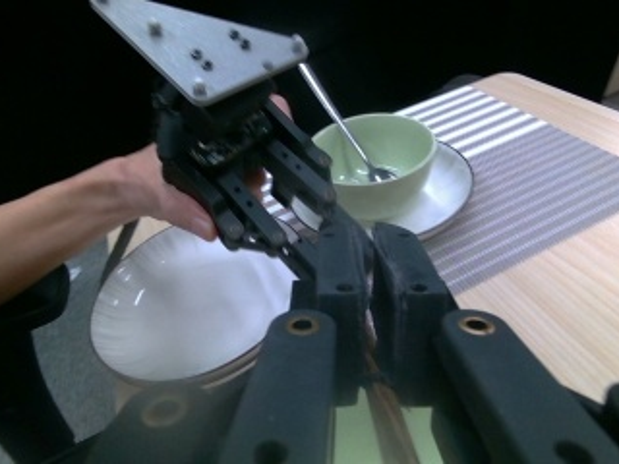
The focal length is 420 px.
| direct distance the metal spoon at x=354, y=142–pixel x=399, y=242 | 35 cm |
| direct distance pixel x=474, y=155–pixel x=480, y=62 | 145 cm |
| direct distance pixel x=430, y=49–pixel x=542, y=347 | 154 cm |
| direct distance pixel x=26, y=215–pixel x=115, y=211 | 7 cm |
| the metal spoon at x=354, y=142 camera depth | 43 cm |
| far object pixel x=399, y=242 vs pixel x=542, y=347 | Pixel x=542, y=347 |
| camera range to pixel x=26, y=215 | 32 cm |
